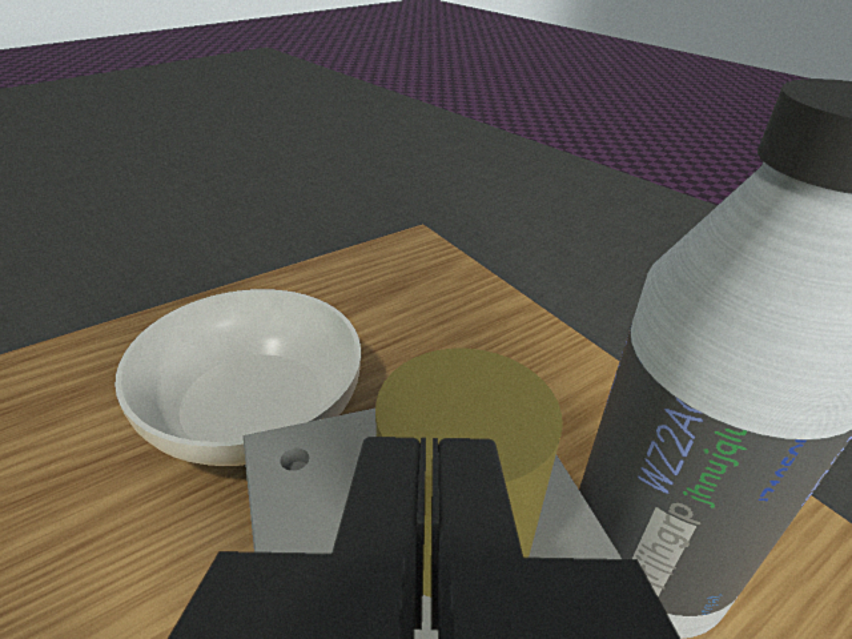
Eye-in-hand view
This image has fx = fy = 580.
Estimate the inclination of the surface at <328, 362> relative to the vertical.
50°
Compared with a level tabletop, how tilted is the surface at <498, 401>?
0°
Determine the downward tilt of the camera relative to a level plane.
37°
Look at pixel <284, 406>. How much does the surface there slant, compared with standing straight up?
90°
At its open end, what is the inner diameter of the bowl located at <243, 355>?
3.6 in
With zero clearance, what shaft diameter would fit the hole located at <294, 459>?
0.3 in
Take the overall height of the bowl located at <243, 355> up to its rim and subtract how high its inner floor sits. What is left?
1.0 in
